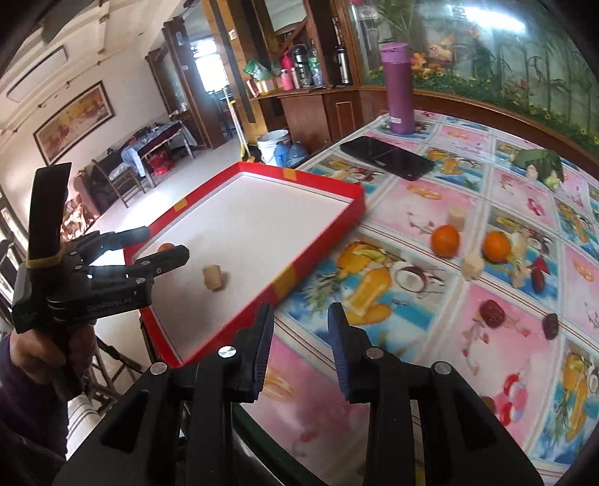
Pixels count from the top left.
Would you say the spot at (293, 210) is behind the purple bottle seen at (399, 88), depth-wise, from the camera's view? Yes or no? no
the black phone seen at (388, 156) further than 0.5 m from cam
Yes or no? no
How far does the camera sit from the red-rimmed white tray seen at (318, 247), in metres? 0.212
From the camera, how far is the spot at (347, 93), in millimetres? 1214
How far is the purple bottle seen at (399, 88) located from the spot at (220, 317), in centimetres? 53.2
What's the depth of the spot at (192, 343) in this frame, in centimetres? 18.8
